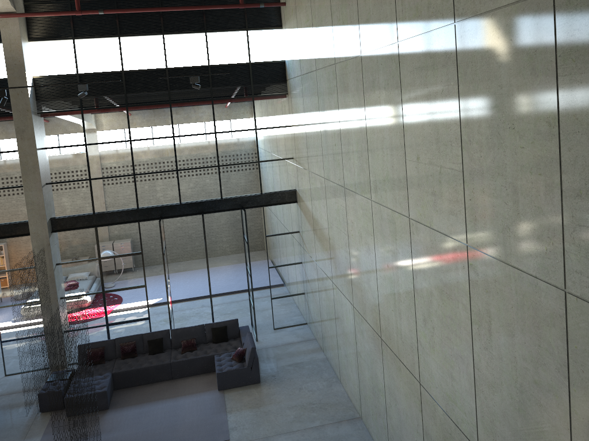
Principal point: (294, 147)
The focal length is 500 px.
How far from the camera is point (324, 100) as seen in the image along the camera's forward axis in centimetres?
1017

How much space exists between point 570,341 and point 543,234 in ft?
2.70

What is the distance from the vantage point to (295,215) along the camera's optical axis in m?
14.0

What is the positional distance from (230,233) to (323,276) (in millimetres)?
10455

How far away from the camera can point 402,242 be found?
6.92 meters

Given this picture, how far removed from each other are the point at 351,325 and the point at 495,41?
23.0 ft

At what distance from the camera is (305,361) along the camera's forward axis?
12.1 meters

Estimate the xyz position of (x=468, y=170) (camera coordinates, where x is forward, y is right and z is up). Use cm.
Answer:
(510, 176, -24)

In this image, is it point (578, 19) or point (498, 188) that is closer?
point (578, 19)

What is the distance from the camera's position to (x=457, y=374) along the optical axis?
5.75 m

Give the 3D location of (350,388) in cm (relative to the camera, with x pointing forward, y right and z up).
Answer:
(1037, 114, -497)

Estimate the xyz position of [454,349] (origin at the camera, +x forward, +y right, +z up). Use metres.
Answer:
(5.75, 1.83, -2.31)

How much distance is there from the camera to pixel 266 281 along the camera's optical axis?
698 inches

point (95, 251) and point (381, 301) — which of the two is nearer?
point (381, 301)

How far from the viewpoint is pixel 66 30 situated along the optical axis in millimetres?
12448

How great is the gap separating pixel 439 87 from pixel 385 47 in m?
1.55

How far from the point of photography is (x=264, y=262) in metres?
19.9

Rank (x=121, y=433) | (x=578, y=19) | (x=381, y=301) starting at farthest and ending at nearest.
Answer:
(x=121, y=433)
(x=381, y=301)
(x=578, y=19)

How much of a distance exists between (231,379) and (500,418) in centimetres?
753

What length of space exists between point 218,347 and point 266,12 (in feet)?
28.3

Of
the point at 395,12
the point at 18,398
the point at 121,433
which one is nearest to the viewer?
the point at 395,12

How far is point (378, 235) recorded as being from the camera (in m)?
7.83
